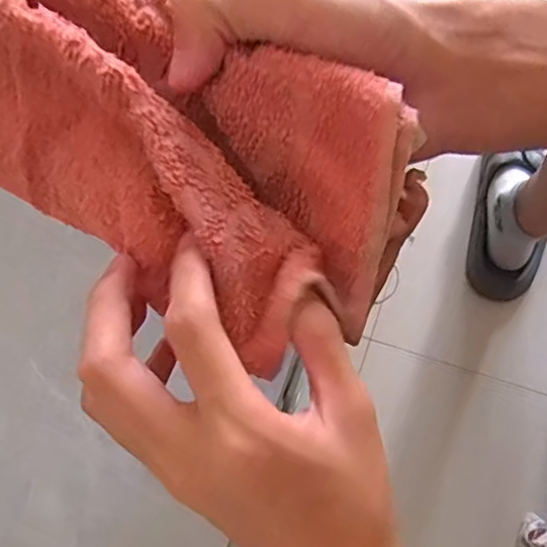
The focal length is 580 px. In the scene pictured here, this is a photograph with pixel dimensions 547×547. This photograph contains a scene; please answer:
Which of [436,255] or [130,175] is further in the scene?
[436,255]

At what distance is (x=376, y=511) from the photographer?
0.666 feet

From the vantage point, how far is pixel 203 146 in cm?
23.2

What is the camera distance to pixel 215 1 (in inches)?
8.49

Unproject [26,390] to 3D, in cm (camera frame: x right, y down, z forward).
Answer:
(-14.0, 7.0, 35.3)

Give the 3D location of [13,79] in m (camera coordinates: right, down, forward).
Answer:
(-0.091, -0.067, 0.239)

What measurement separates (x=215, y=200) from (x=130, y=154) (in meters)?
0.038

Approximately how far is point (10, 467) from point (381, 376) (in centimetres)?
53.7

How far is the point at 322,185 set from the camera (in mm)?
231

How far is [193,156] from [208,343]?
71mm

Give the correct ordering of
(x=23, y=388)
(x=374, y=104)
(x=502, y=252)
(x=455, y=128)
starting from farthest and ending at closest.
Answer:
1. (x=502, y=252)
2. (x=23, y=388)
3. (x=455, y=128)
4. (x=374, y=104)

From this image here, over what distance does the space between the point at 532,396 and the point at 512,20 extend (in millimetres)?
615

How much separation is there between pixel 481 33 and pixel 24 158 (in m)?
0.182

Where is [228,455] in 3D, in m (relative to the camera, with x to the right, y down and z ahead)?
(-0.014, 0.059, 0.184)

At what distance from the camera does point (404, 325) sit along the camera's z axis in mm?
799

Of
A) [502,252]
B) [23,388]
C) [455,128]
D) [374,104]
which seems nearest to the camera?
[374,104]

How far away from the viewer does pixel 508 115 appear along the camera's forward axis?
24.4 cm

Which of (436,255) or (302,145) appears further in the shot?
(436,255)

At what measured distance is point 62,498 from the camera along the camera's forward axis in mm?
330

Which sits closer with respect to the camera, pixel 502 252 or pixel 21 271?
pixel 21 271

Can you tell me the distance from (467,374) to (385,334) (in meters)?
0.126

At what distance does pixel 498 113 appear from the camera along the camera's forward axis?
0.244 meters

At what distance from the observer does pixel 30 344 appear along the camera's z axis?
361 mm
